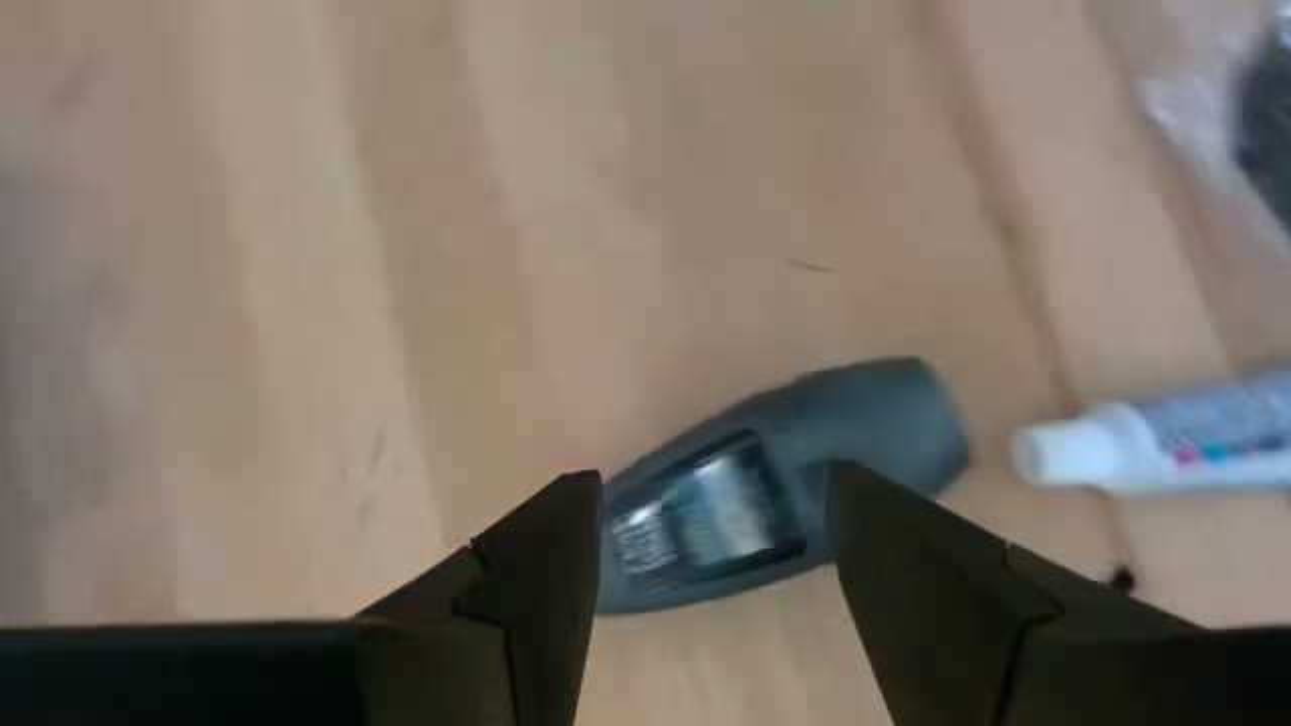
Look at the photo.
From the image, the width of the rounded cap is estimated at 16 mm.
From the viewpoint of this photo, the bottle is 163 mm away.
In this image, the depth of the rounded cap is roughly 167 mm.
